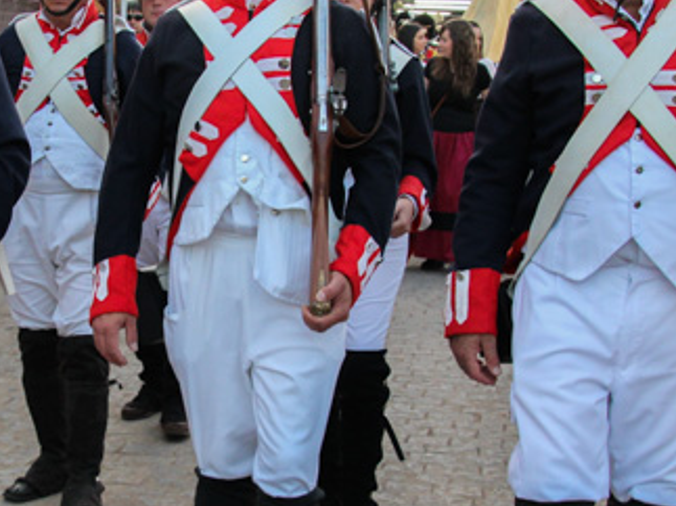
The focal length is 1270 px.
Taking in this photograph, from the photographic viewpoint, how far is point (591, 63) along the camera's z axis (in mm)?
3045

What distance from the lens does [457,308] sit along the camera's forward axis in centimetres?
318

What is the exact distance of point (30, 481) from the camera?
15.7 ft

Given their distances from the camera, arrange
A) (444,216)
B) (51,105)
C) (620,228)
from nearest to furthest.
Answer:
1. (620,228)
2. (51,105)
3. (444,216)

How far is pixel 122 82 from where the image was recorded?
197 inches

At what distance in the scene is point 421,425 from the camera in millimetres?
6015

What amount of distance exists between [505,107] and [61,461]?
100 inches

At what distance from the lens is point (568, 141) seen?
3085 millimetres

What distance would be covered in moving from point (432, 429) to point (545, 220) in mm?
2998

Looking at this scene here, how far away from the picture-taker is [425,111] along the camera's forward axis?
4414 millimetres

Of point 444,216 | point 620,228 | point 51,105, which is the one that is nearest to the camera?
point 620,228

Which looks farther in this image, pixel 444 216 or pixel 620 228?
pixel 444 216

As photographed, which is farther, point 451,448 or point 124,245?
point 451,448

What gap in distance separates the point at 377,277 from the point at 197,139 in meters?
1.48

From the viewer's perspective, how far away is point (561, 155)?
3073mm

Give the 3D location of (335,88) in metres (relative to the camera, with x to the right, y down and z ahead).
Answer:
(-0.01, -0.39, 3.04)

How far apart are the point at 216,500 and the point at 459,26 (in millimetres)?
7111

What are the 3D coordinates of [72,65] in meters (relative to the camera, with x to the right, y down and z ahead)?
(-1.03, -0.73, 4.87)

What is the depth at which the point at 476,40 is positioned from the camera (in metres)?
10.00

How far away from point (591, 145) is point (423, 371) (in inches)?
168

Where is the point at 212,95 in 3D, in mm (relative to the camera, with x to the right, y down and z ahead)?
(-309, -388, 3116)

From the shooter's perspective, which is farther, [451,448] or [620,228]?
[451,448]

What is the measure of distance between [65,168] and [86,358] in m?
0.74
